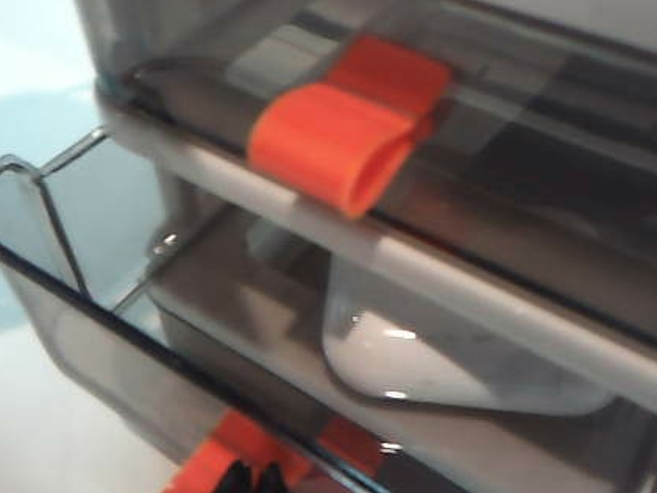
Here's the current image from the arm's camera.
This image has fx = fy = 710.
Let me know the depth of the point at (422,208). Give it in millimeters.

Approximately 100 mm.

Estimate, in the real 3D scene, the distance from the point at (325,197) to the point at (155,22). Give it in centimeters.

Approximately 4.7 cm.

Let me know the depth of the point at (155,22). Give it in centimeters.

Approximately 10.9 cm.

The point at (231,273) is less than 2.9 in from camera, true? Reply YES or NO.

NO.

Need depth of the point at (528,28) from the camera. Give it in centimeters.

Approximately 7.0 cm.

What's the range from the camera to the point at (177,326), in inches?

Approximately 6.6 in.

